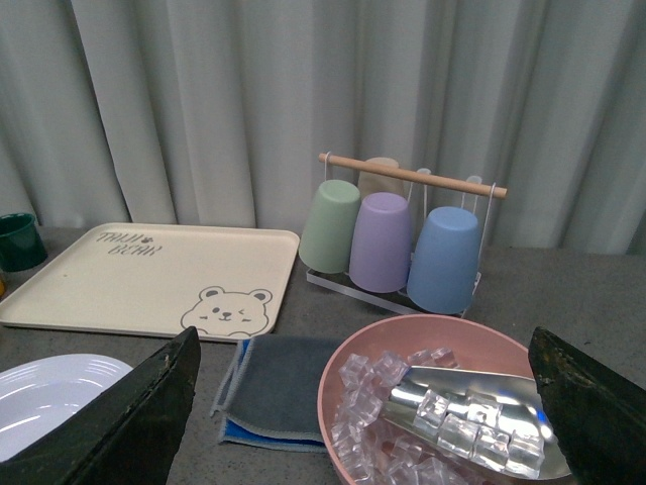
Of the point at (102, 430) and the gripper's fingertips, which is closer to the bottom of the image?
The point at (102, 430)

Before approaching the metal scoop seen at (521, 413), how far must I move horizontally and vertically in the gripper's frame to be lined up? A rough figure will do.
Right by 14 cm; down by 19 cm

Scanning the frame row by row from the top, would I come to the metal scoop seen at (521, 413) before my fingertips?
No

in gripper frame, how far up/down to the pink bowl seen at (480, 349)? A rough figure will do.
Down by 20 cm

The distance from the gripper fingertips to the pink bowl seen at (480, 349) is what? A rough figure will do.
32 cm

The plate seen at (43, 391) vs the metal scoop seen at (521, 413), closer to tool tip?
The metal scoop

